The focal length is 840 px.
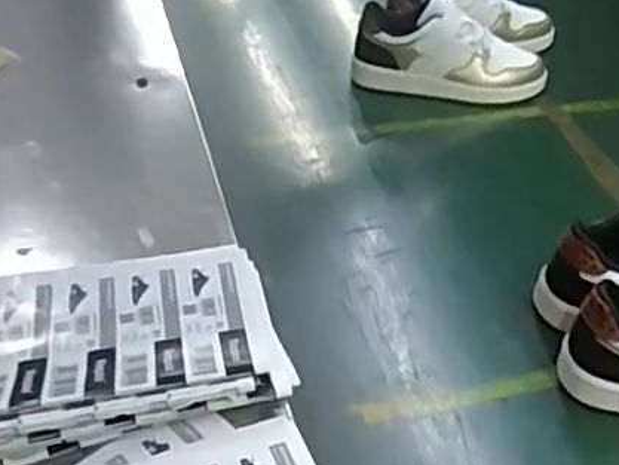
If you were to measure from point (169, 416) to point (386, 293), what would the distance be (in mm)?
218

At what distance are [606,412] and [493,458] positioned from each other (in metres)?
0.098

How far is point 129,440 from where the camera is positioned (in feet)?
1.720

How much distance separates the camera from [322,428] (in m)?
0.573

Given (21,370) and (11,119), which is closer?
(21,370)

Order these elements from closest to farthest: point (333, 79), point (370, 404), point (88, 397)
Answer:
point (88, 397) → point (370, 404) → point (333, 79)

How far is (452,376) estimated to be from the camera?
0.613 m

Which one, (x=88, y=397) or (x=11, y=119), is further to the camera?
(x=11, y=119)

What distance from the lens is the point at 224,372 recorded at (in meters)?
0.544

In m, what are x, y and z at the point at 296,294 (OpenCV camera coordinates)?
(-0.010, 0.050, 0.681)

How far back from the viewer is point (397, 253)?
706mm

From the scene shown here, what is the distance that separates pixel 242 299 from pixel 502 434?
208 mm

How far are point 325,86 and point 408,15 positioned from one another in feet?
0.398

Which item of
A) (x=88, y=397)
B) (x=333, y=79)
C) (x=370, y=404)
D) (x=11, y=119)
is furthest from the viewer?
(x=333, y=79)

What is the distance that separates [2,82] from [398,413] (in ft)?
1.789

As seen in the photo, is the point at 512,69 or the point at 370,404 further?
the point at 512,69

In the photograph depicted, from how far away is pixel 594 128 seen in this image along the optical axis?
2.831 feet

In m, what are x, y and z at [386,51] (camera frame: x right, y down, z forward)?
(0.083, -0.193, 0.887)

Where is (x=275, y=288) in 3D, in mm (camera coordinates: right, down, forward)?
(-27, 46, 688)

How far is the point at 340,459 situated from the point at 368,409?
0.160 feet

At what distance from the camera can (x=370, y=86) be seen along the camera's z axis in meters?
0.905

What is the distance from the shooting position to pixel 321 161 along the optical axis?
820 millimetres

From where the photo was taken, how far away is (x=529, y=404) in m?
0.595
